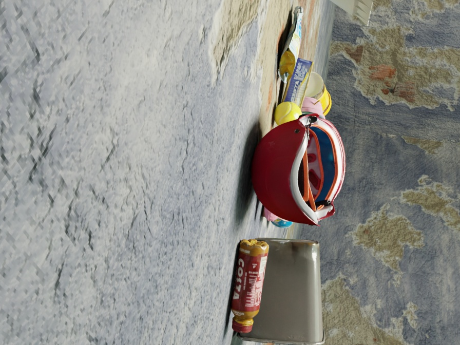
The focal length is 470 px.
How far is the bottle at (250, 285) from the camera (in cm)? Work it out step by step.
Edges: (255, 239), (241, 333)
Physical size ≈ 18.6 cm
Size in the image = √((255 - 241)² + (333 - 239)²) = 95 px
Distance from the camera = focal length · physical size / size in the image = 470 · 18.6 / 95 = 92.0 cm
